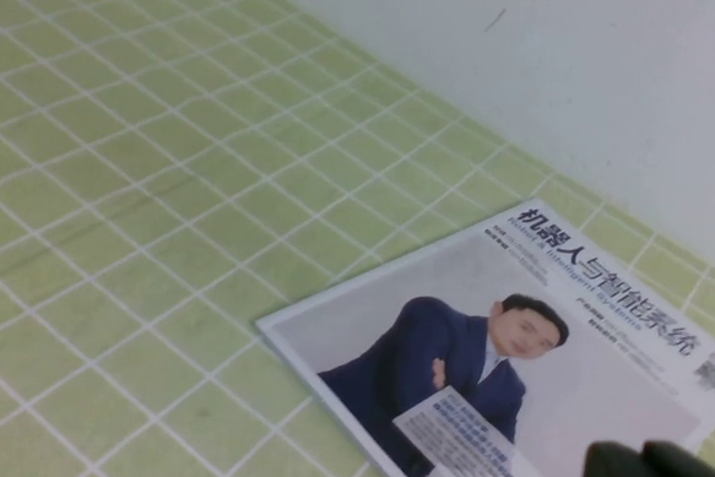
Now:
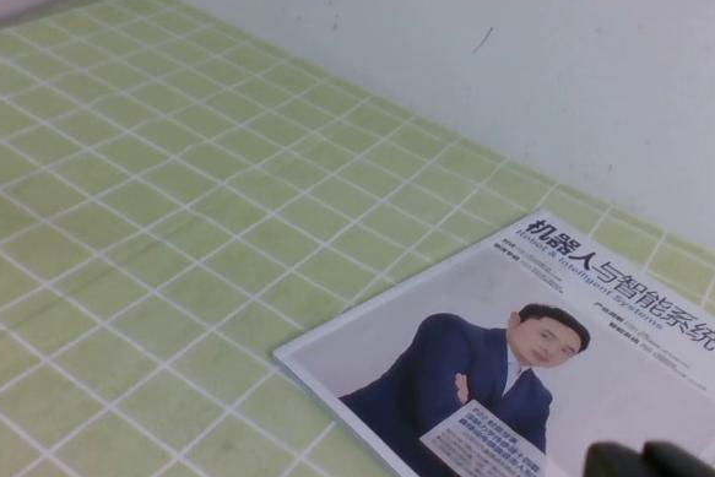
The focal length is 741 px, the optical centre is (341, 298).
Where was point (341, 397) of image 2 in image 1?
[320, 373]
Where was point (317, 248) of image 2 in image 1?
[308, 219]
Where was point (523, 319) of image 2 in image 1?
[505, 309]
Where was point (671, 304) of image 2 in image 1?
[652, 306]
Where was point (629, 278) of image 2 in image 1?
[614, 276]
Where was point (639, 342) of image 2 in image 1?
[617, 342]
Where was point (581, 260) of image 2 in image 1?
[569, 254]
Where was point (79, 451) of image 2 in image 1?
[57, 406]
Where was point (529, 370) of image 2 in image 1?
[505, 361]
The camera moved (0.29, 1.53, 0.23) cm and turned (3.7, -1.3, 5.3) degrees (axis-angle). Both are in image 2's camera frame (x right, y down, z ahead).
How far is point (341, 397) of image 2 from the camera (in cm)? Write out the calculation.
Match in image 1: (320, 373)
Lens distortion: small
Corrected for the turn = (320, 373) rotated by (-3.7, 1.3, -5.3) degrees = (346, 422)
Parallax in y = 422 - 397 = 25 px
Pixels from centre = 422 - 298 = 124 px
Depth = (focal length * move down - pixels from centre * move ahead) / parallax = (741 * 1.53 - 124 * 0.23) / 25 = (1133.73 - 28.52) / 25 = 1105.21 / 25 = 44.2 cm
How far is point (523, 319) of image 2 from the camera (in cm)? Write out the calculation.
Match in image 1: (505, 309)
Lens distortion: small
Corrected for the turn = (505, 309) rotated by (-3.7, 1.3, -5.3) degrees = (526, 341)
Parallax in y = 341 - 319 = 22 px
Pixels from centre = 341 - 298 = 43 px
Depth = (focal length * move down - pixels from centre * move ahead) / parallax = (741 * 1.53 - 43 * 0.23) / 22 = (1133.73 - 9.89) / 22 = 1123.84 / 22 = 51.1 cm
